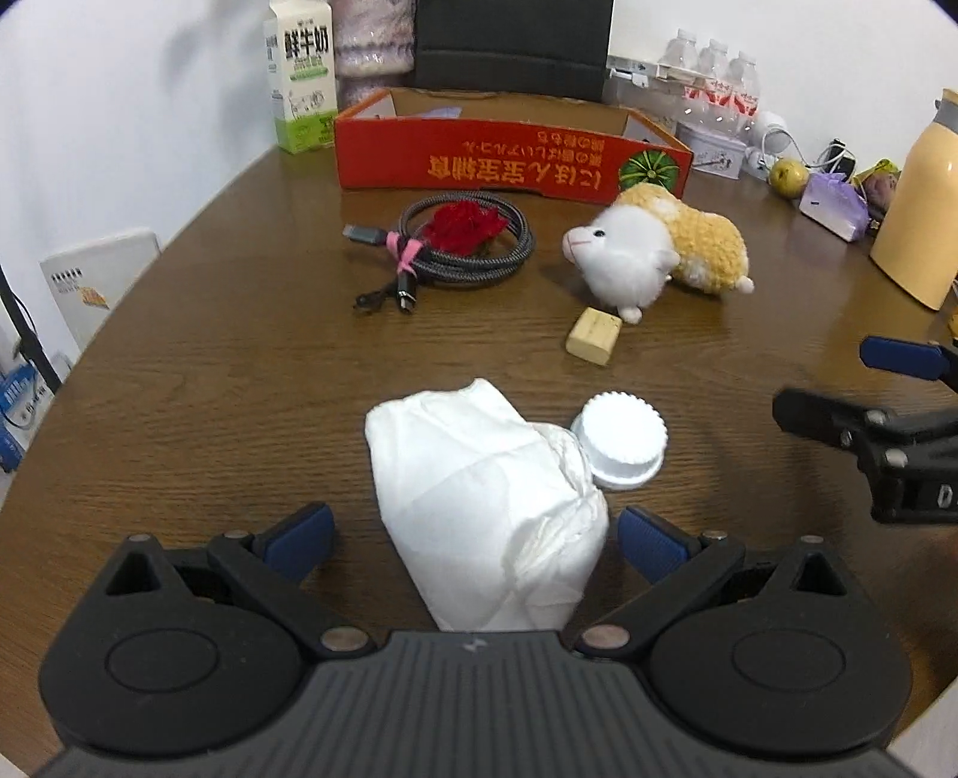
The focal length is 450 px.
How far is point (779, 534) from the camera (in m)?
0.152
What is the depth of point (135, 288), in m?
0.259
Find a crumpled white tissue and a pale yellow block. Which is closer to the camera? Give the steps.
Crumpled white tissue: at (485, 509), depth: about 13.3 cm
Pale yellow block: at (594, 336), depth: about 21.3 cm
Depths: 13.3 < 21.3
Closer: crumpled white tissue
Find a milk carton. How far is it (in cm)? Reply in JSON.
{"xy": [303, 78], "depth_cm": 41.2}
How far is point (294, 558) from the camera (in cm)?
10.9
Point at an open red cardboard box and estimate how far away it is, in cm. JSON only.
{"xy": [509, 159], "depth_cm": 34.3}
